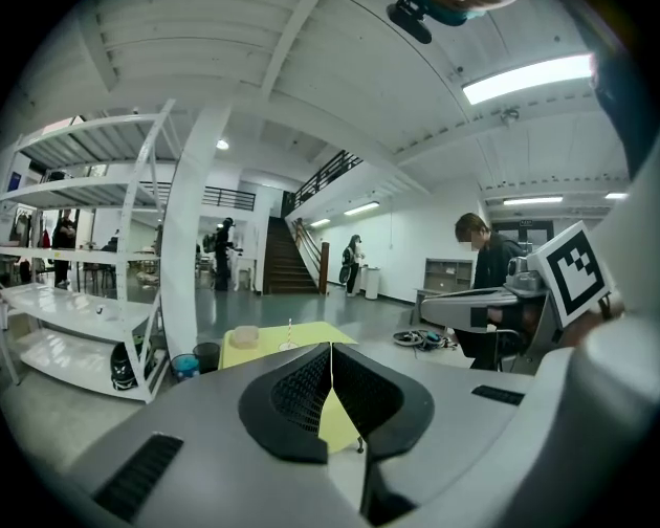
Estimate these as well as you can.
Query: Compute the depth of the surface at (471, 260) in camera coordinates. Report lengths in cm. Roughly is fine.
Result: 216 cm.
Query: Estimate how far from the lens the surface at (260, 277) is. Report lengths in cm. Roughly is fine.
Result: 320 cm.
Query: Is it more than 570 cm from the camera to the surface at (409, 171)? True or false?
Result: False.
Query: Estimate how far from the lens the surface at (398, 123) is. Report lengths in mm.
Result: 1522 mm.
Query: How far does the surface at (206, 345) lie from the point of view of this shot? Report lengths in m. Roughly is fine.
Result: 1.13 m.
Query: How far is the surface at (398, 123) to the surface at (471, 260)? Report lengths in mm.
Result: 2410 mm.
